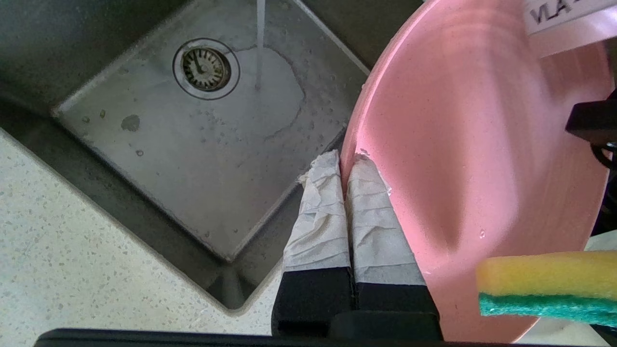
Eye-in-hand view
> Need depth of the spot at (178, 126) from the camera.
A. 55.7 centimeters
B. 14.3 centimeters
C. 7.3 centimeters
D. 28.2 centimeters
A.
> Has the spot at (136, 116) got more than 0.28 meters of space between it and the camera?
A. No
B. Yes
B.
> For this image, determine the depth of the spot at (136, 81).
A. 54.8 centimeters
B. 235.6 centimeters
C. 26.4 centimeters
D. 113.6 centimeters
A.
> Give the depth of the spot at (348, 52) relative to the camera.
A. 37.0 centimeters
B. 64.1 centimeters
B.
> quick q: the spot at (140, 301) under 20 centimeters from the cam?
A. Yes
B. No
B.
